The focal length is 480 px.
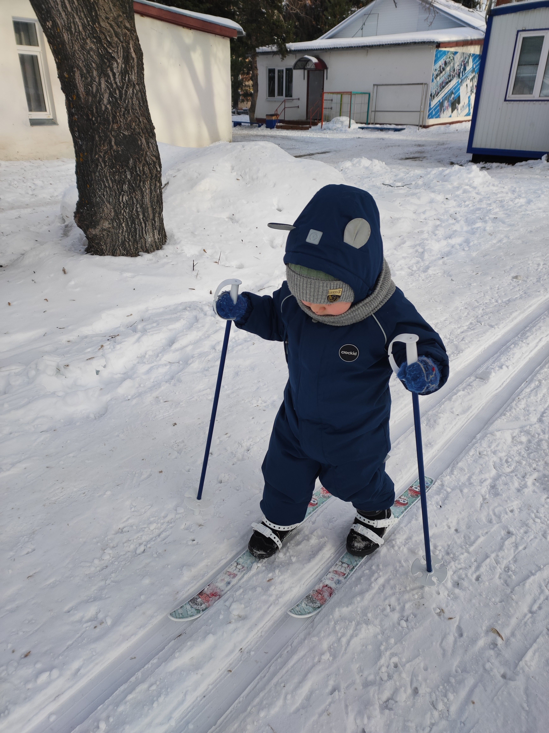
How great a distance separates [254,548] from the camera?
2014 millimetres

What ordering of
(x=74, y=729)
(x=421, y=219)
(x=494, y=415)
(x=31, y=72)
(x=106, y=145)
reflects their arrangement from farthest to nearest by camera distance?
(x=31, y=72), (x=421, y=219), (x=106, y=145), (x=494, y=415), (x=74, y=729)

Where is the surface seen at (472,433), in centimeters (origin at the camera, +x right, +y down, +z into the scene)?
(110, 37, 269)

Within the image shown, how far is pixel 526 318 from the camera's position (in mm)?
3883

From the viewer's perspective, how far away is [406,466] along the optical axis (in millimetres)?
2480

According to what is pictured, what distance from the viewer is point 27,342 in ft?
11.3

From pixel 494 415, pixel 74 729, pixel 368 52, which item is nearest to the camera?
pixel 74 729

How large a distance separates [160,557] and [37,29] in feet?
38.0

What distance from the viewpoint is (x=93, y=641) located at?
1.70 metres

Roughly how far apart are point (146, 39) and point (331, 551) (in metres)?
12.6

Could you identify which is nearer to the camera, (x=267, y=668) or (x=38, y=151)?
(x=267, y=668)

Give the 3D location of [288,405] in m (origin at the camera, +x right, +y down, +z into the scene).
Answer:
(0.05, 0.16, 1.91)

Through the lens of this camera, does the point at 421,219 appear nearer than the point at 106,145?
No

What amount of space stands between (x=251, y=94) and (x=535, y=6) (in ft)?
77.0

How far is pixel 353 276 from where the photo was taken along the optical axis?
1.49 meters

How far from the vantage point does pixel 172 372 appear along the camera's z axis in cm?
328

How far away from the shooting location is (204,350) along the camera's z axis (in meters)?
3.52

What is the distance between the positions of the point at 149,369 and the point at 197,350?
40cm

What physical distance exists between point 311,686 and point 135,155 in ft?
13.6

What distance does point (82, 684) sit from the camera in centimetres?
159

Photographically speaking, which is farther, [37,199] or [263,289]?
[37,199]

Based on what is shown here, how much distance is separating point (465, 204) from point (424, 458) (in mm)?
5934

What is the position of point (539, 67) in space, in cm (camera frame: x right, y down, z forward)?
(605, -683, 1106)
